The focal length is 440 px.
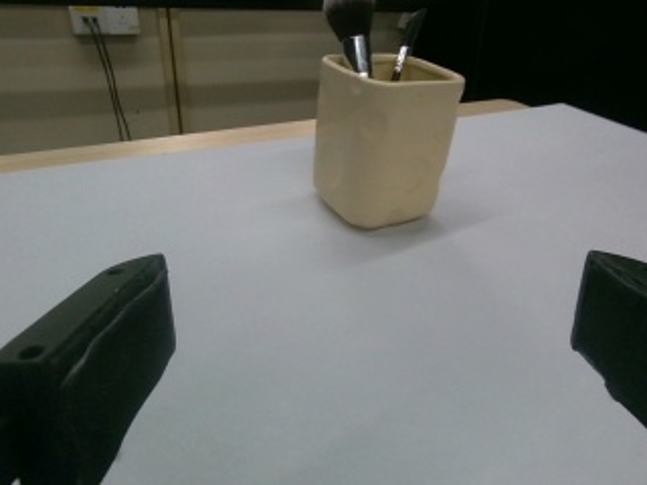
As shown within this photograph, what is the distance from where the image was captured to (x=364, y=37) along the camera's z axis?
30.2 centimetres

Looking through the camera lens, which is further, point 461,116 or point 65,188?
point 461,116

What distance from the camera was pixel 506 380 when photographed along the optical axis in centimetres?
21.9

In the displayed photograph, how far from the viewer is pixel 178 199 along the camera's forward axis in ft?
1.13

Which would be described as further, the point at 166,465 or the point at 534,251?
the point at 534,251

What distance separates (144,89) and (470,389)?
142.5cm

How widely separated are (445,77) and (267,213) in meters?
0.16

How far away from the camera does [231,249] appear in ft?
0.96

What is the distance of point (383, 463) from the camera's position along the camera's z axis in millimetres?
179

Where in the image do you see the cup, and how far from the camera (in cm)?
[387,138], 27.9 cm

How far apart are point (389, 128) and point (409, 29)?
0.351 ft

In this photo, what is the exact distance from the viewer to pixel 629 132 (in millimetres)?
584

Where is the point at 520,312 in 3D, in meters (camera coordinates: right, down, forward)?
(0.120, 0.043, 0.265)

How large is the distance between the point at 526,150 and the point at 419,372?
14.72 inches

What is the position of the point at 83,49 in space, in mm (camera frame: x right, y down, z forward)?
(-670, -540, 1221)

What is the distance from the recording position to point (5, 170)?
16.17 inches

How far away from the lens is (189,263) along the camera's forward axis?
27.8 centimetres

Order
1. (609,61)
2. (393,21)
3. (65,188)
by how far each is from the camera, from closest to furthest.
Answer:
(65,188) < (609,61) < (393,21)
